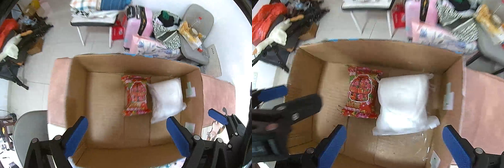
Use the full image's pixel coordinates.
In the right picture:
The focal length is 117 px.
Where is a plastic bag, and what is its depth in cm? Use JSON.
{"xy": [404, 104], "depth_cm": 19.5}
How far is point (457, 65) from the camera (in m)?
0.165
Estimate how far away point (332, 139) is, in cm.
7.8
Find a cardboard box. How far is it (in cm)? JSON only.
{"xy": [376, 49], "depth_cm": 18.8}
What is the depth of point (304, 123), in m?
0.233
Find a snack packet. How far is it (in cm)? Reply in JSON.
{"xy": [362, 93], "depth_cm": 22.8}
